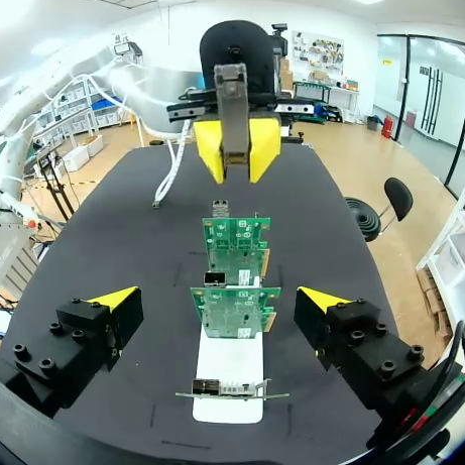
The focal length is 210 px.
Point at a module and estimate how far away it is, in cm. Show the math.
Location: (231, 113)
Opposite edges: (219, 117), (249, 114)
Apparent size = sqrt((249 - 219)**2 + (117 - 114)**2) = 30 px
Real size ~ 1.4 cm
Distance from the camera = focal length * real size / apparent size = 210 * 1.4 / 30 = 9.8 cm
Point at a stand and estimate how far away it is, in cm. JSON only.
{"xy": [228, 368], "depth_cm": 21.0}
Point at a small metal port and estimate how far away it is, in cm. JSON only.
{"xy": [217, 279], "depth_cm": 14.6}
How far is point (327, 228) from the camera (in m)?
0.389
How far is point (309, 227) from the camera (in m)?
0.394
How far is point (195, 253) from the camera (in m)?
0.358
